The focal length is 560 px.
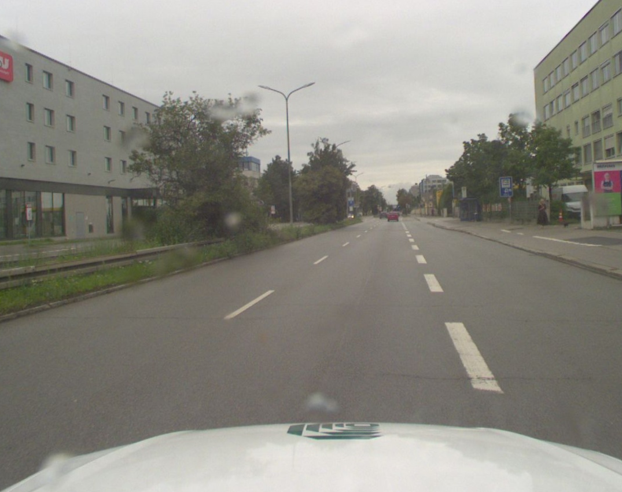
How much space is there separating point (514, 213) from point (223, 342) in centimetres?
4157

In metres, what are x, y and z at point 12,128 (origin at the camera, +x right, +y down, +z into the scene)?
(-22.66, -8.85, 42.92)

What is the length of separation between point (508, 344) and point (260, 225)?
20312mm

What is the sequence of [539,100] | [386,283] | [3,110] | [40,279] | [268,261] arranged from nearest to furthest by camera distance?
[40,279]
[386,283]
[268,261]
[3,110]
[539,100]

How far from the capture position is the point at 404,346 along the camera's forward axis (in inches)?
254

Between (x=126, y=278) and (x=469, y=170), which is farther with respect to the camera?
(x=469, y=170)

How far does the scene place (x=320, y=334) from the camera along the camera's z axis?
720cm

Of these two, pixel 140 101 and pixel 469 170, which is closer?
pixel 469 170

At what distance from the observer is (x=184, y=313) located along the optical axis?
881 centimetres

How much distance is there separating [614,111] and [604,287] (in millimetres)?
42900

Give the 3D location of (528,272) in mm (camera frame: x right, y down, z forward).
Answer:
(5243, 615, 13377)

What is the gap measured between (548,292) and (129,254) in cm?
937

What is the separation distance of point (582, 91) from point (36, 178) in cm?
5071

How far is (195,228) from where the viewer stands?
1853 centimetres

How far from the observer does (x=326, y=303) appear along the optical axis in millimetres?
9535

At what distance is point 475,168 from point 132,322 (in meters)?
60.2

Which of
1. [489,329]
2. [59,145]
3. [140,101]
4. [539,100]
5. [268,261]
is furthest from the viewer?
[539,100]

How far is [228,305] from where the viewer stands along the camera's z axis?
9.40 m

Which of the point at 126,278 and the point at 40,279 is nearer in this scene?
the point at 40,279

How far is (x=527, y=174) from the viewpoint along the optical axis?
3850cm

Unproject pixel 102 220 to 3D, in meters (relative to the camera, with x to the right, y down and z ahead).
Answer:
(-20.37, -2.59, 55.68)

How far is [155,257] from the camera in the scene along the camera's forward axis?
1507cm

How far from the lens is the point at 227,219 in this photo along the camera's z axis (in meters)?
20.8
